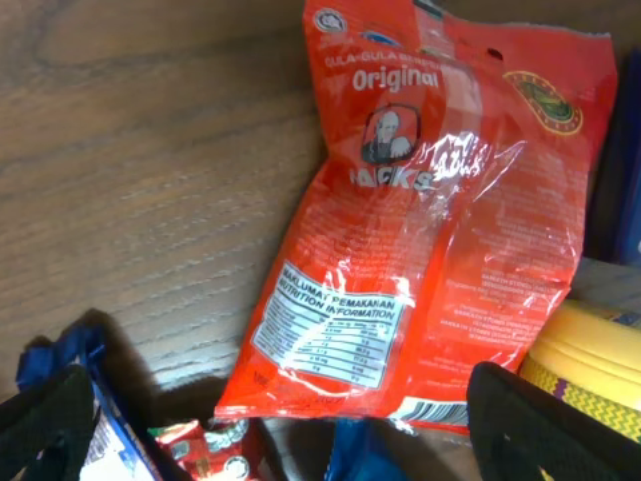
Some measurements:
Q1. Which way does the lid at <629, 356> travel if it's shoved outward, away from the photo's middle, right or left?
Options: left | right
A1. right

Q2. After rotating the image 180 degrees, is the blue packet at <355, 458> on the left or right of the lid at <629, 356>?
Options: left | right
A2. right

